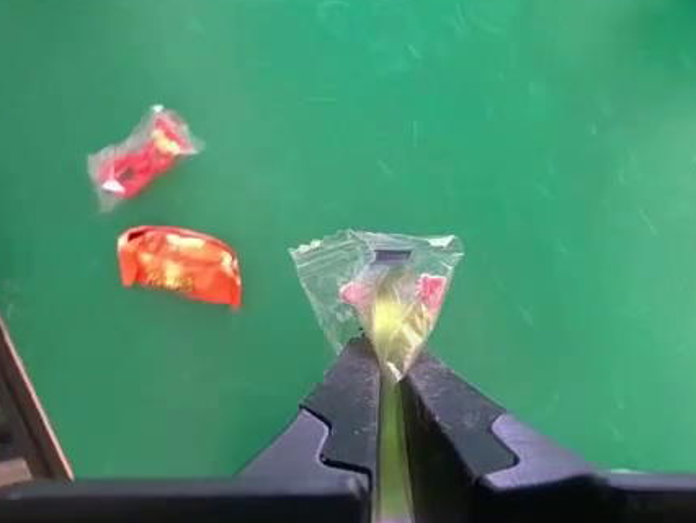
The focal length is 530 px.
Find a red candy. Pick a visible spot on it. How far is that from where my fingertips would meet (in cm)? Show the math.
Where the fingertips would meet: at (397, 371), depth: about 10.9 cm
Red candy: at (146, 154), depth: about 32.3 cm
Ahead = object depth - fingertip depth = 32.3 - 10.9 = 21.4 cm
Right of the fingertips: about -13.2 cm
Down from the fingertips: about -9.5 cm
Distance = sqrt(ahead^2 + right^2 + down^2) = sqrt(21.4^2 + (-13.2)^2 + (-9.5)^2) = 26.9 cm
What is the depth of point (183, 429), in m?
0.336
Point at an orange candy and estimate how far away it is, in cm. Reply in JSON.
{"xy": [180, 263], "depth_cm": 32.1}
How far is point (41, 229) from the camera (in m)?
0.331
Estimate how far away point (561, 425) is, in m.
0.348
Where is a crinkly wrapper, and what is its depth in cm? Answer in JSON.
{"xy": [384, 324], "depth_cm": 10.5}
